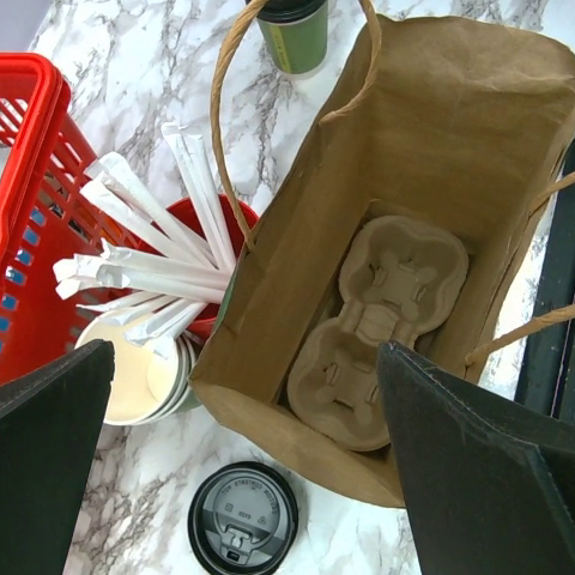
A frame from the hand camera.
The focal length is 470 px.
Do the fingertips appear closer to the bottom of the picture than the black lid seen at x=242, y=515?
no
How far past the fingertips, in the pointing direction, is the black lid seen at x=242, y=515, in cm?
3.1 cm
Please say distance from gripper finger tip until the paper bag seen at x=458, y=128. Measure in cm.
22.7 cm
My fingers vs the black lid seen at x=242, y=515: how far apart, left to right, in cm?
left 1.2 cm
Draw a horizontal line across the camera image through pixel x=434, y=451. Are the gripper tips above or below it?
above
